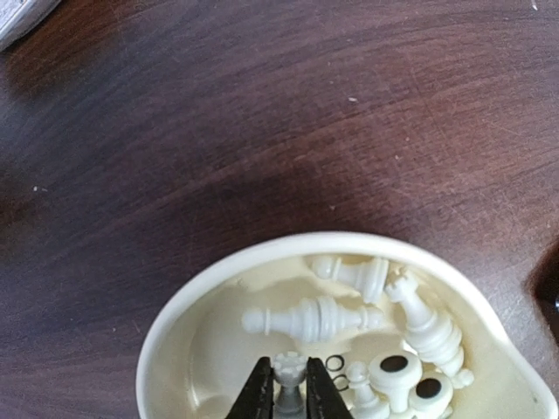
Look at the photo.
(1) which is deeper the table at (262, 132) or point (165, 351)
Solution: table at (262, 132)
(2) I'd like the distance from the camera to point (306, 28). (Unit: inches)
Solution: 4.4
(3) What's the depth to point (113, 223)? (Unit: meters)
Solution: 0.118
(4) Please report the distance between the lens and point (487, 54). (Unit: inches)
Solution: 4.1
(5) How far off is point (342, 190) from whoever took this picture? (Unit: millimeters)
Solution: 110
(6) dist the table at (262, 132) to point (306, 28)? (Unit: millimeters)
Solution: 53
